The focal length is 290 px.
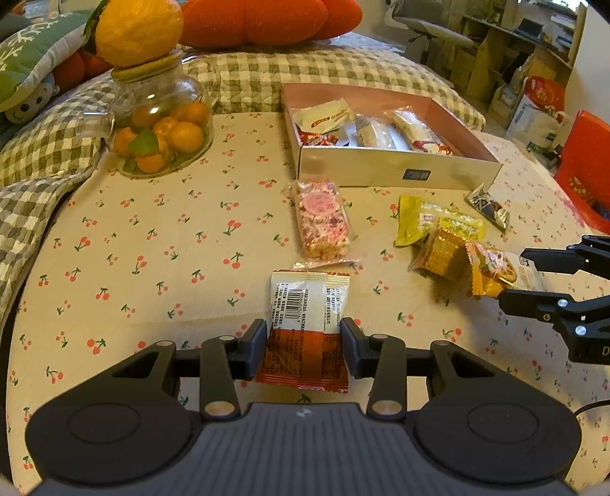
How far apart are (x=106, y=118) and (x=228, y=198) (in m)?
0.167

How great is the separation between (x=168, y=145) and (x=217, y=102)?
132 mm

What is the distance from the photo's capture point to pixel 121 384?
6.1 centimetres

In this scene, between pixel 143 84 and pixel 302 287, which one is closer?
pixel 302 287

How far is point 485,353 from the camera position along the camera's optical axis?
0.575 feet

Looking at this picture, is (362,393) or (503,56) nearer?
(362,393)

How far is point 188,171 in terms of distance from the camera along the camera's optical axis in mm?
286

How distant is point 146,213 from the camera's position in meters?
0.244

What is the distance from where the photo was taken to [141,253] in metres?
0.216

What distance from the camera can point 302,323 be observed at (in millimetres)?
155

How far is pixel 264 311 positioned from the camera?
0.635 feet

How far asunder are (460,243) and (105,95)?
0.521 metres

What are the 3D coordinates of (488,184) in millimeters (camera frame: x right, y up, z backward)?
(236, 95, -294)

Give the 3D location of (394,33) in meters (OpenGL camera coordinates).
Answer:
(0.727, 1.769, -1.611)

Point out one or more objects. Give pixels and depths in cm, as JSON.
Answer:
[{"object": "cherry-print tablecloth", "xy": [152, 267], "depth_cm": 20.8}, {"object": "red-and-white packet", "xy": [307, 327], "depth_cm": 15.3}, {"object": "open silver box", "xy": [396, 171], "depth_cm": 26.7}]

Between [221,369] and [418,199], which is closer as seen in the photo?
[221,369]

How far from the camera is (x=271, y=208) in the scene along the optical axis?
0.255 m

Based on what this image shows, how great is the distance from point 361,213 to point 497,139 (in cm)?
43.2
